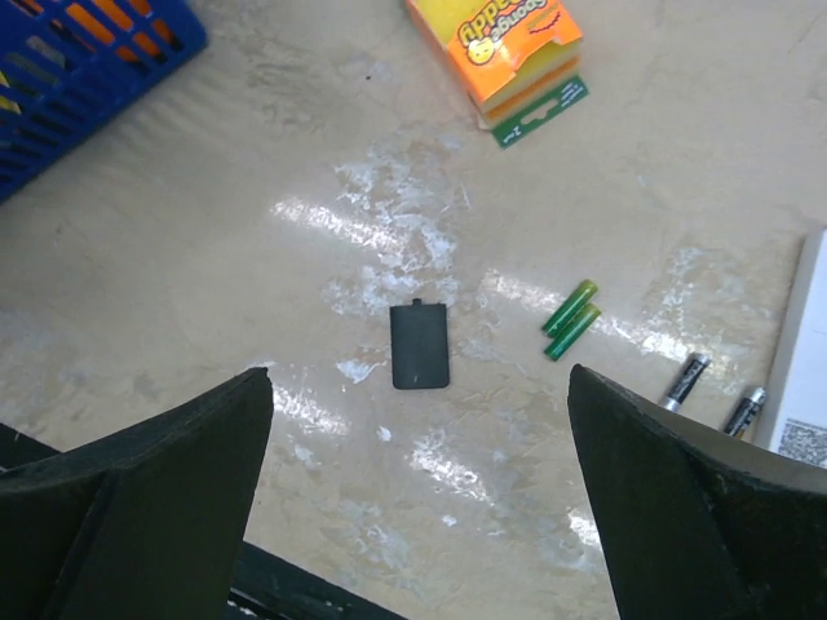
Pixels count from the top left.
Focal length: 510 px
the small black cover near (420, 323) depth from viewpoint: 338 mm.
